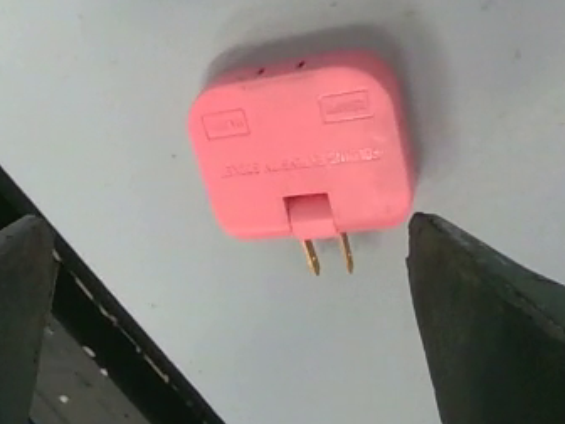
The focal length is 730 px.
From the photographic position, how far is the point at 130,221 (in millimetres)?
270

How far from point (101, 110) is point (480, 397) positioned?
0.177 metres

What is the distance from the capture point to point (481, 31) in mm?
205

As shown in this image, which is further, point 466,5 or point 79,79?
point 79,79

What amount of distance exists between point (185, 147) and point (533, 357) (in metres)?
0.173

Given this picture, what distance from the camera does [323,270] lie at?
25.9 cm

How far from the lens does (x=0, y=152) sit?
0.887 feet

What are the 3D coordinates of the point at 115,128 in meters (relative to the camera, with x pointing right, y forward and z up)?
(-0.059, 0.251, 0.029)

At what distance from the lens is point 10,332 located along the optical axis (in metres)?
0.118

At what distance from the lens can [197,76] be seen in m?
0.233

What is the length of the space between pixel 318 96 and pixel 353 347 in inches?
4.12

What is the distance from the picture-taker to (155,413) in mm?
319

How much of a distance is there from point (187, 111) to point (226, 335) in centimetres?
9.3

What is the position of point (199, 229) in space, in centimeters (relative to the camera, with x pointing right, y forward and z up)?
(-3.1, 26.4, -0.6)

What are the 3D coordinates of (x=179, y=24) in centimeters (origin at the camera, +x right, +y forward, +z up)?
(-3.3, 22.5, 6.0)

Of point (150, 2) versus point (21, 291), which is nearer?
point (21, 291)

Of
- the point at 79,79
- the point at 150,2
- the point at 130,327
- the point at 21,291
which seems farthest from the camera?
the point at 130,327

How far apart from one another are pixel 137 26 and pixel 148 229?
78mm

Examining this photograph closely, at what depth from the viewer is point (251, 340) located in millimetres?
283

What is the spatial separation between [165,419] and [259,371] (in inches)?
2.31

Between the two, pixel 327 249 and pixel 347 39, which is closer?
pixel 347 39

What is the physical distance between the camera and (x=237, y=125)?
8.67 inches

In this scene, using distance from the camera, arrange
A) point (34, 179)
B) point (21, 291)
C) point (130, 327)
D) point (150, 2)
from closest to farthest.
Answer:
point (21, 291), point (150, 2), point (34, 179), point (130, 327)
